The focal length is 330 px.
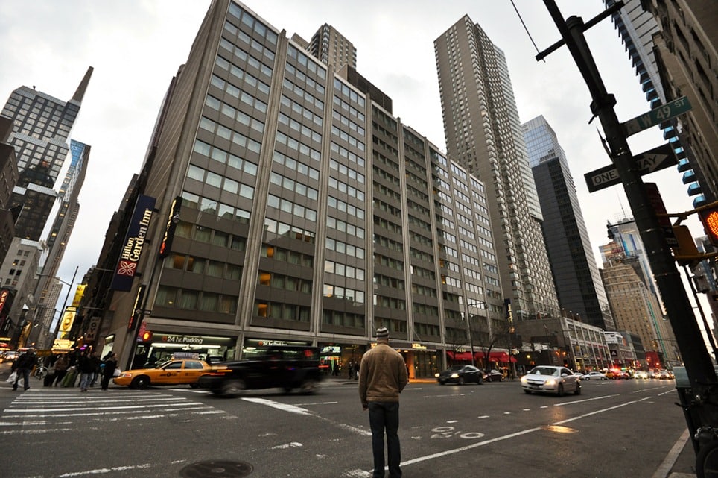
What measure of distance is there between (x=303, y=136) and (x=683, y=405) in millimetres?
44888

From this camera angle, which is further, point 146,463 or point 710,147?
point 710,147

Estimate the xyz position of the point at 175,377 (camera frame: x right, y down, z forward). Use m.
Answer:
(-10.49, 7.91, 18.66)

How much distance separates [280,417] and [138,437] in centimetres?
342

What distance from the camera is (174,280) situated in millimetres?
28766

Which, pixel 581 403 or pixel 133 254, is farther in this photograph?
pixel 133 254

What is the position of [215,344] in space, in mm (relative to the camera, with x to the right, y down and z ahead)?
(-13213, 9678, 30094)

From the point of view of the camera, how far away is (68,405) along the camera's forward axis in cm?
1015

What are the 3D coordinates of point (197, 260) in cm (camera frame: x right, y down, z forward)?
(-1522, 204, 3083)

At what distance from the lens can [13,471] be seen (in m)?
4.27

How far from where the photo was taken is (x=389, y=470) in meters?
4.26

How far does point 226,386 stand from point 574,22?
1575cm

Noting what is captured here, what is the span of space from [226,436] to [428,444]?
404cm

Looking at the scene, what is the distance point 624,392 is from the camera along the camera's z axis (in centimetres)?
2130

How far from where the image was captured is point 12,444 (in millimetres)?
5500

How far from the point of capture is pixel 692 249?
4410mm

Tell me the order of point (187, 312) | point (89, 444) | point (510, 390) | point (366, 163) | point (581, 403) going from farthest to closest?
point (366, 163) > point (187, 312) > point (510, 390) > point (581, 403) > point (89, 444)

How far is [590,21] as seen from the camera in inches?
191

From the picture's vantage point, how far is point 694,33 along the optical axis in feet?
59.0

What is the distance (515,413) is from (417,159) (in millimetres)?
59642

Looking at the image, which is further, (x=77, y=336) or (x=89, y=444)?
(x=77, y=336)

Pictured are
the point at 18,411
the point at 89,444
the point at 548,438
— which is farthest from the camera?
the point at 18,411

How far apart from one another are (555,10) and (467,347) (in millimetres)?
58366
